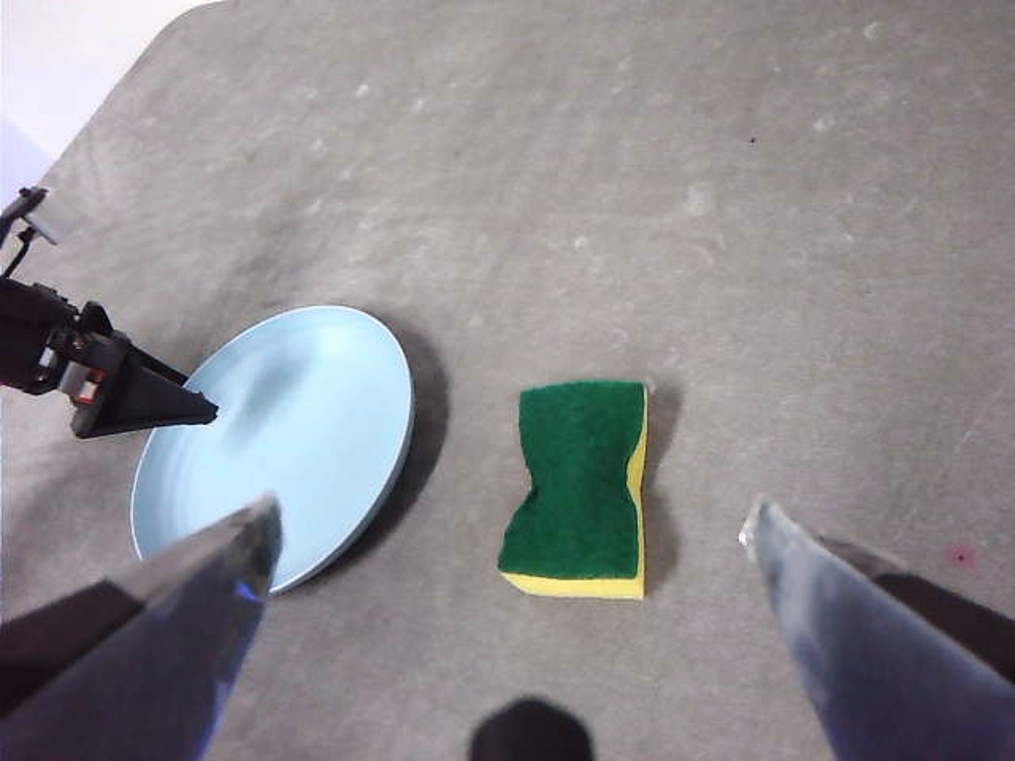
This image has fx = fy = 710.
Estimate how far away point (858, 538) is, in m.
0.31
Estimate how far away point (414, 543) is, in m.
0.39
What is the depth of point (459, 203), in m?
0.53
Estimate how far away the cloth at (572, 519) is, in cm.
34.8
